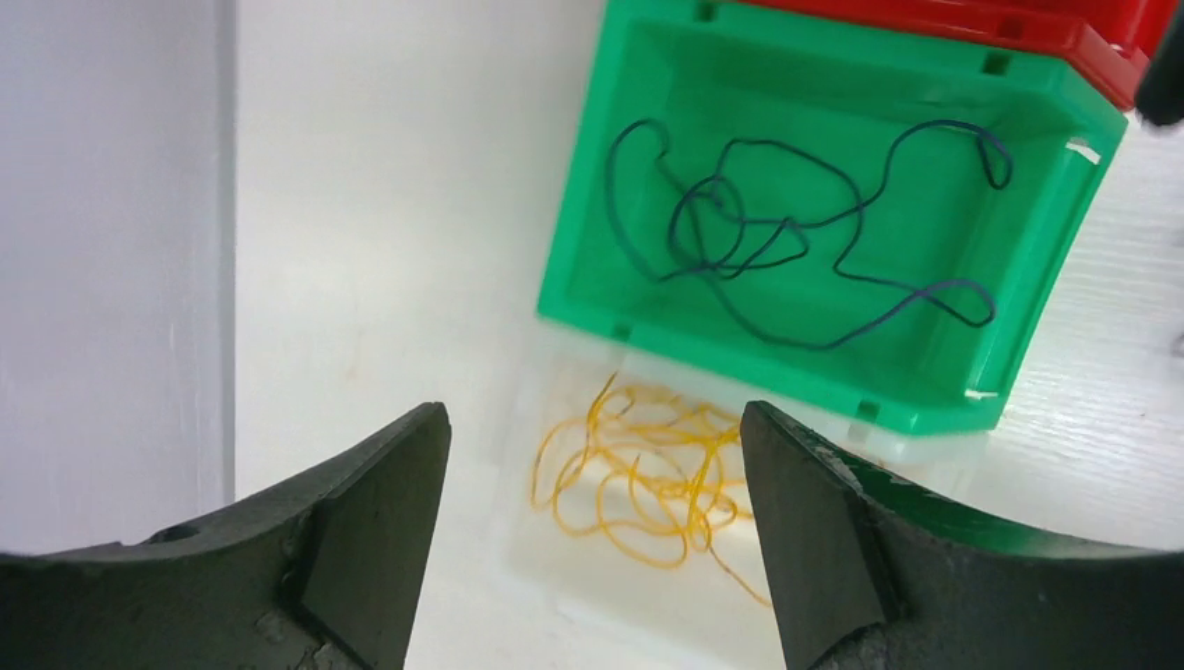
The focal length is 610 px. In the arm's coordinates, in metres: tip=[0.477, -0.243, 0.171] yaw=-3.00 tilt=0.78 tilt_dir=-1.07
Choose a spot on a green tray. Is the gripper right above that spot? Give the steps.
Green tray: at (733, 70)
Going straight down, the gripper lands at: (664, 355)
Offset right in the picture ≈ 0.016 m
Offset up in the picture ≈ 0.108 m
Picture right, in the arm's axes = (cos(yaw), sin(yaw)) = (cos(-3.00), sin(-3.00)) = (-0.990, -0.141)
Picture up, in the arm's axes = (-sin(yaw), cos(yaw)) = (0.141, -0.990)
Move = offset right · picture right + offset up · picture up = 0.016 · (-0.990, -0.141) + 0.108 · (0.141, -0.990) = (-0.001, -0.109) m
New position = tip + move = (0.477, -0.243) + (-0.001, -0.109) = (0.476, -0.352) m
Length of the move = √((-0.001)² + (-0.109)²) = 0.109 m
Lined up (within 0.02 m)? 0.109 ≥ 0.02, so no
